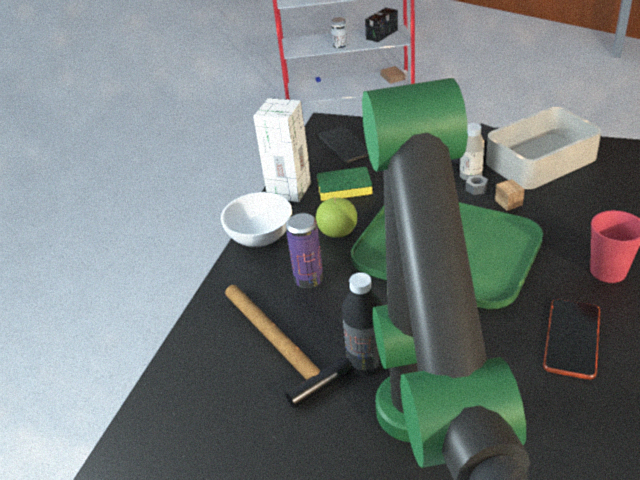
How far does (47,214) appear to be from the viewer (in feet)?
9.121

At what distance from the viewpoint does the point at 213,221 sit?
2.643 metres

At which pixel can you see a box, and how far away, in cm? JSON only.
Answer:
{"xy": [283, 148], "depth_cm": 138.3}

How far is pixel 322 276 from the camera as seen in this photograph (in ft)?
4.120

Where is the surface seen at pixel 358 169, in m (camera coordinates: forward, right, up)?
(1.488, 0.082, 0.150)

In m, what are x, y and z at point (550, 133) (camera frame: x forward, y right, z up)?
(1.567, 0.516, 0.238)

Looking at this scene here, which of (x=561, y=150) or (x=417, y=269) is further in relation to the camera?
(x=561, y=150)

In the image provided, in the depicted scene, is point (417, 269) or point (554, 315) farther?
point (554, 315)

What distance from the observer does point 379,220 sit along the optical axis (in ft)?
4.531

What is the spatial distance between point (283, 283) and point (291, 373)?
0.212 m

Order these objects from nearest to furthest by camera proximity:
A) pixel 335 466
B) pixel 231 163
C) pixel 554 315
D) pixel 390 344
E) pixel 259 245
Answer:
1. pixel 390 344
2. pixel 335 466
3. pixel 554 315
4. pixel 259 245
5. pixel 231 163

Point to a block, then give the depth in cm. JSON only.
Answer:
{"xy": [509, 194], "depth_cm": 135.0}

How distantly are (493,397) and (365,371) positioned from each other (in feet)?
1.658

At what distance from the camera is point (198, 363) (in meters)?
1.138

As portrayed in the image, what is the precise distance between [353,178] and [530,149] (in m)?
0.400

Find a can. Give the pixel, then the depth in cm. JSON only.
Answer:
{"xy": [304, 250], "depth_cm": 119.2}

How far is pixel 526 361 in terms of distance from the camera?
1.080 meters

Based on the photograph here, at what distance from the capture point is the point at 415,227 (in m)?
0.646

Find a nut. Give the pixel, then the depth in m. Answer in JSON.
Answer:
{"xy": [476, 184], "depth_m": 1.415}

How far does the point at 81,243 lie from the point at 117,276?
27.2 cm

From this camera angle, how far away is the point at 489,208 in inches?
54.48
